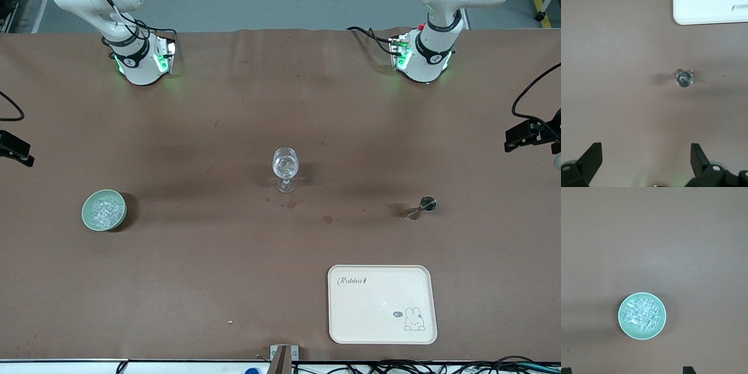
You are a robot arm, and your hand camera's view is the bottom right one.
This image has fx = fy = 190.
Prompt: how far sideways is the pale green bowl located at x=642, y=316 from the tool tip
Use meters.
Response: 0.022 to the right

Prompt: Would the hand remain short of the pale green bowl located at x=642, y=316 following a 0.66m forward move along its axis?
Response: no

